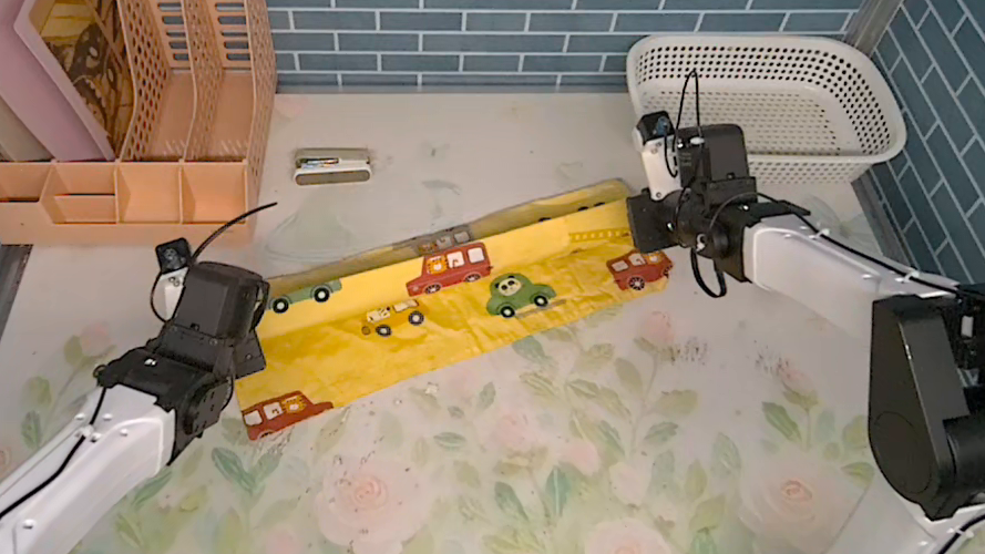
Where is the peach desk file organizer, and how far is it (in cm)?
(181, 164), 102.3 cm
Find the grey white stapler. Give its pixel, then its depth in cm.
(309, 166), 111.2 cm
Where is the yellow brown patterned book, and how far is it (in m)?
(85, 17), 1.023 m
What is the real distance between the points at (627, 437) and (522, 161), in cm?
40.6
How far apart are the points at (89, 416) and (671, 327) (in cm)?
68.3
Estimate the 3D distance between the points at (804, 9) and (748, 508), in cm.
68.5
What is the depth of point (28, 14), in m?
0.894
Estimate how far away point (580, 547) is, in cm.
82.4
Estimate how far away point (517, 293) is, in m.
1.010
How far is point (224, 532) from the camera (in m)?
0.833
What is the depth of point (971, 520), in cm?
53.0
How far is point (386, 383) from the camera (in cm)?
93.9
